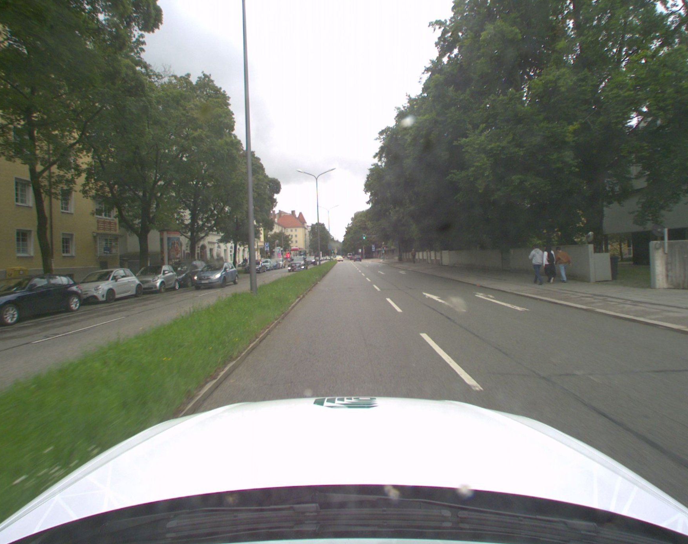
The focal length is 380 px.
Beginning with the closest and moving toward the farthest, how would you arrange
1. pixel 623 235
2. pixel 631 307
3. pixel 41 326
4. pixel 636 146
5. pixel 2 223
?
pixel 631 307 → pixel 41 326 → pixel 636 146 → pixel 2 223 → pixel 623 235

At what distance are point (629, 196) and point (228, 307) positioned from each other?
26.8 meters

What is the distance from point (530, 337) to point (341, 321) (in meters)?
3.94

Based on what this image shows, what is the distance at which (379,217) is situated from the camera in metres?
57.7

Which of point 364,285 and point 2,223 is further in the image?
point 2,223

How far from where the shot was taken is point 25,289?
1167 cm

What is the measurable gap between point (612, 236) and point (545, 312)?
33010 millimetres

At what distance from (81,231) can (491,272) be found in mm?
29479

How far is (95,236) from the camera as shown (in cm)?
2957

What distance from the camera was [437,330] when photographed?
7.72m

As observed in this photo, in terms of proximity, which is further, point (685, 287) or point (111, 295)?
point (111, 295)

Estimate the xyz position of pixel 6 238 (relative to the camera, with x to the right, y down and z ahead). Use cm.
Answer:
(-1962, -194, 2196)

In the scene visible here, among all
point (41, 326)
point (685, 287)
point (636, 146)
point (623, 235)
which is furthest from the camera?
point (623, 235)

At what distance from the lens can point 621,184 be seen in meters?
24.3

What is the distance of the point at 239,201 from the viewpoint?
31.4m

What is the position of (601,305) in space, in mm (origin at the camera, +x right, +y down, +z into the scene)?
(7088, 887, 10656)

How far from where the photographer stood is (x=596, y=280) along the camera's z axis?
1612 centimetres

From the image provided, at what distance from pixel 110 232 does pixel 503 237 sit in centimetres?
3134

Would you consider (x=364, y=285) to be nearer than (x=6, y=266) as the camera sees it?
Yes

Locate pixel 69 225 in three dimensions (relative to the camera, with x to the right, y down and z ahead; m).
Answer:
(-19.68, -3.35, 27.09)

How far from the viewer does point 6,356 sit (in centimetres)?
691

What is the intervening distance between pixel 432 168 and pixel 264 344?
20.1 m

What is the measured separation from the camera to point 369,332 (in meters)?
7.62
